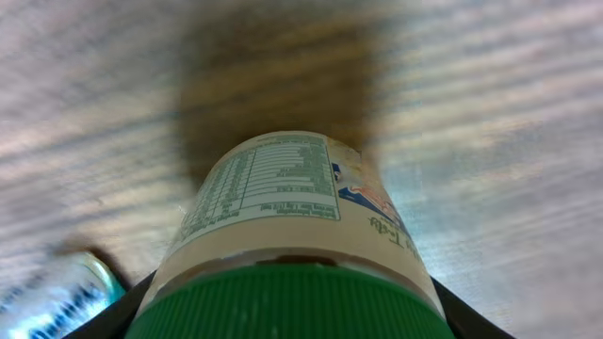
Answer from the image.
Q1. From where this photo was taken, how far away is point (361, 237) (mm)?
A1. Roughly 60 millimetres from the viewpoint.

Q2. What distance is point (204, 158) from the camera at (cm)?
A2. That's 10.9 centimetres.

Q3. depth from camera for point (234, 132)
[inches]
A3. About 4.1 inches.

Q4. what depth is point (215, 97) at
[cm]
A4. Its depth is about 9.9 centimetres.

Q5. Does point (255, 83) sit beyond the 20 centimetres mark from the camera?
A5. No.

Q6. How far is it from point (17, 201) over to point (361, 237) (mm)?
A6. Roughly 134 millimetres.

